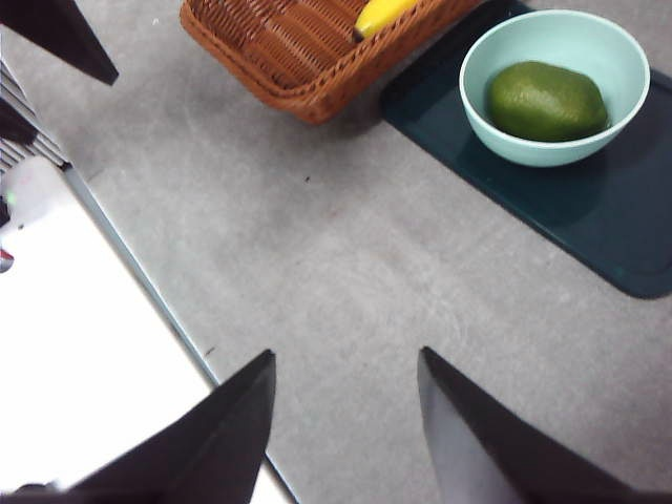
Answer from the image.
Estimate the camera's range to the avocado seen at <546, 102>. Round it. 0.32 m.
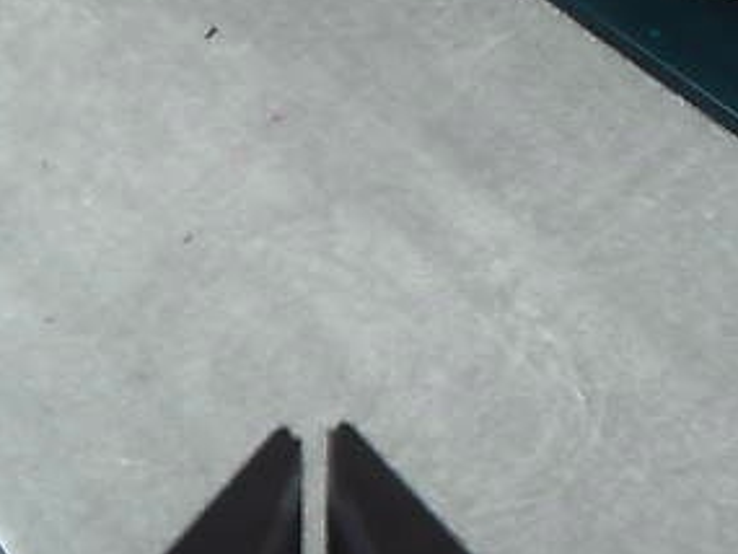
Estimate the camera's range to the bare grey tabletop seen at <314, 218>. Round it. 0.36 m.
